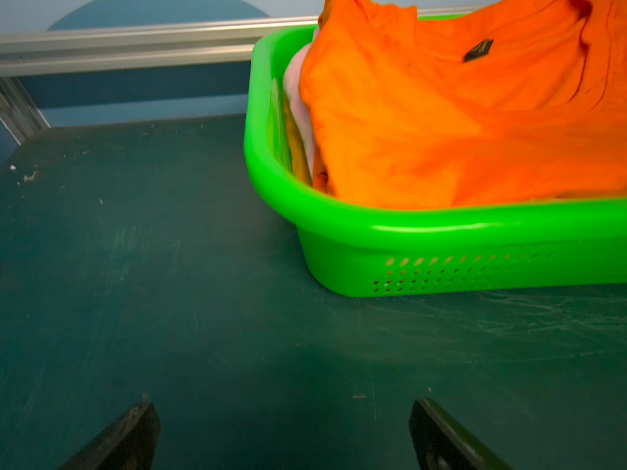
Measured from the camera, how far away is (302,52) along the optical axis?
0.607ft

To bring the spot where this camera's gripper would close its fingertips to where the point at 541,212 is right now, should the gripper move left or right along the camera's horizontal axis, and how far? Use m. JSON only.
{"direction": "right", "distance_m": 0.089}

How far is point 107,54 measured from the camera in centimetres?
27.7

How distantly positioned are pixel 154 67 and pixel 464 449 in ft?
1.363

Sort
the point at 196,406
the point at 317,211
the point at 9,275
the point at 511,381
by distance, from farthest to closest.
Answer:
1. the point at 9,275
2. the point at 511,381
3. the point at 196,406
4. the point at 317,211

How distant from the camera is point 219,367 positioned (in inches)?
5.74

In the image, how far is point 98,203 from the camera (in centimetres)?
22.6

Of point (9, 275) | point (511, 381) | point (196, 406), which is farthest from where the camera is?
point (9, 275)

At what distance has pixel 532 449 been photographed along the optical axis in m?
0.134

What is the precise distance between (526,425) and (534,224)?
0.105 meters

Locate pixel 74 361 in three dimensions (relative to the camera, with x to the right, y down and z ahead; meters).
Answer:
(-0.144, 0.071, 0.141)

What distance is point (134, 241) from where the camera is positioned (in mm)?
200

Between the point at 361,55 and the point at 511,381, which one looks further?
the point at 361,55

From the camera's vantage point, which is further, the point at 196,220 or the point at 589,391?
the point at 196,220

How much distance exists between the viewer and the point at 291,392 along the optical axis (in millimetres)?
140

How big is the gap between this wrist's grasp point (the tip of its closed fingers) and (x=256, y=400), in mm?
57

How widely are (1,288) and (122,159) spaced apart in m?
0.152

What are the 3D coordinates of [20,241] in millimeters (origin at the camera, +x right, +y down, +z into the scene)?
(-244, 5, 194)

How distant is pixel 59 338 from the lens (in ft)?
0.488

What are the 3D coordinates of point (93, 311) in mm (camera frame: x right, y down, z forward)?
(-149, 49, 161)

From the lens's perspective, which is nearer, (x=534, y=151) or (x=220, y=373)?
(x=220, y=373)

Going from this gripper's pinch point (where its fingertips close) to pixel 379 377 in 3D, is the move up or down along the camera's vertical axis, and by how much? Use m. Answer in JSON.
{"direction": "down", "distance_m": 0.021}

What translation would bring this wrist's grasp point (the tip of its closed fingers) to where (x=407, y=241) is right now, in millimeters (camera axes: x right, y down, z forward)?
(42, -51, 2)

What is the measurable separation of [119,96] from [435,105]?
14.62 inches

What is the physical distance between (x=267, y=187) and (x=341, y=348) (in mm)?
103

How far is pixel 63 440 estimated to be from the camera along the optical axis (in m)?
0.118

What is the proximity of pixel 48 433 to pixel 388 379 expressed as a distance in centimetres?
18.1
